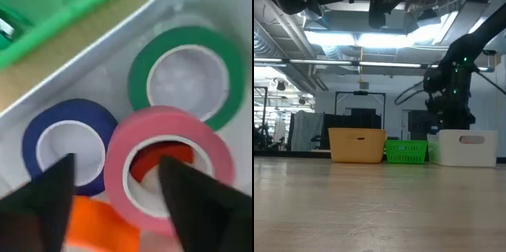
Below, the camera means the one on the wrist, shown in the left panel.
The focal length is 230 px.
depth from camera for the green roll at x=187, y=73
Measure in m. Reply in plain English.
The range from the camera to the green roll at x=187, y=73 is 0.129 m.
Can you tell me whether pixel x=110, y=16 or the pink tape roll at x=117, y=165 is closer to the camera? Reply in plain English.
Of pixel x=110, y=16 and the pink tape roll at x=117, y=165, the shallower in depth is the pink tape roll at x=117, y=165.
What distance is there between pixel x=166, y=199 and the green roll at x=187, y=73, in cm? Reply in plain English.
The direct distance between pixel x=166, y=199 and the green roll at x=187, y=73 works out to 6.9 cm.
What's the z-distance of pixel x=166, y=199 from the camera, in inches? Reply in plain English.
The distance from the camera to pixel x=166, y=199 is 3.9 in.
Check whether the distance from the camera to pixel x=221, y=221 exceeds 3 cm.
yes
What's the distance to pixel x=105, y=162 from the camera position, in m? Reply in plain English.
The distance from the camera to pixel x=105, y=162 is 0.109 m.
